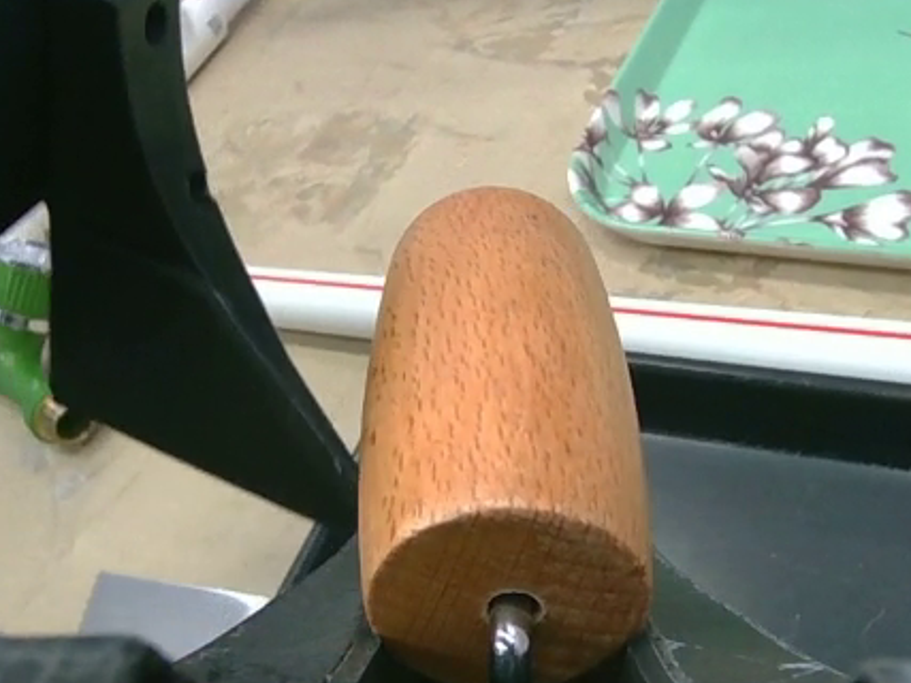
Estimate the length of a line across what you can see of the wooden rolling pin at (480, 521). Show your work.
True size: about 2.8 cm
Opposite edges: (359, 521), (649, 521)
Size in pixels = 649 - 359 = 290 px
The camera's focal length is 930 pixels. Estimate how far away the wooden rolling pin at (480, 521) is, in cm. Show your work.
Distance from the camera = focal length * true size / size in pixels = 930 * 2.8 / 290 = 9.0 cm
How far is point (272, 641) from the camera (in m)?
0.087
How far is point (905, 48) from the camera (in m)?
0.375
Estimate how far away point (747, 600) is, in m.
0.259
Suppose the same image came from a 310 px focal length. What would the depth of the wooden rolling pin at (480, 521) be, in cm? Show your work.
Distance from the camera = focal length * true size / size in pixels = 310 * 2.8 / 290 = 3.0 cm
